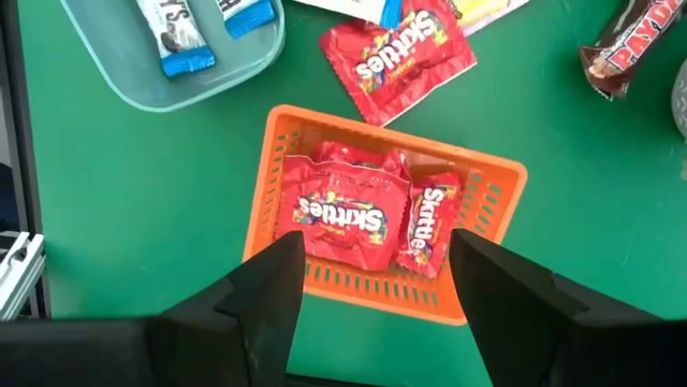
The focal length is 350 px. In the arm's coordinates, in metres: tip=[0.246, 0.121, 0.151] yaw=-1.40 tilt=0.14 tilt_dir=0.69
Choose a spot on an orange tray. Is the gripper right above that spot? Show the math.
Orange tray: pixel (488, 185)
Going straight down, the gripper lands at: (371, 177)
Error right in the picture ≈ 0.076 m
Error up in the picture ≈ -0.004 m
Picture right, in the arm's axes = (cos(yaw), sin(yaw)) = (cos(-1.40), sin(-1.40)) = (0.170, -0.985)
Picture up, in the arm's axes = (-sin(yaw), cos(yaw)) = (0.985, 0.170)
Move = error right × picture right + error up × picture up = 0.076 × (0.170, -0.985) + (-0.004) × (0.985, 0.170) = (0.009, -0.076) m
Target = tip + move = (0.246, 0.121) + (0.009, -0.076) = (0.255, 0.045) m
Distance to move = √(0.009² + (-0.076)²) = 0.077 m
Lined up (within 0.02 m)? 0.077 ≥ 0.02, so no
